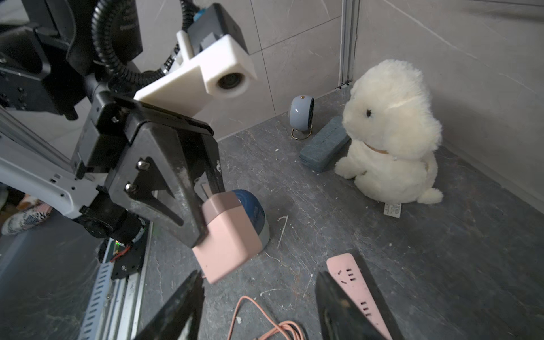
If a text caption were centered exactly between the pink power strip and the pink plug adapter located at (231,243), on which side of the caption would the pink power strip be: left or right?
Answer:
right
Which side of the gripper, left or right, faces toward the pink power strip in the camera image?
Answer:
right
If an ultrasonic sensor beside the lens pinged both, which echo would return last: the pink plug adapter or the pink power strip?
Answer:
the pink power strip
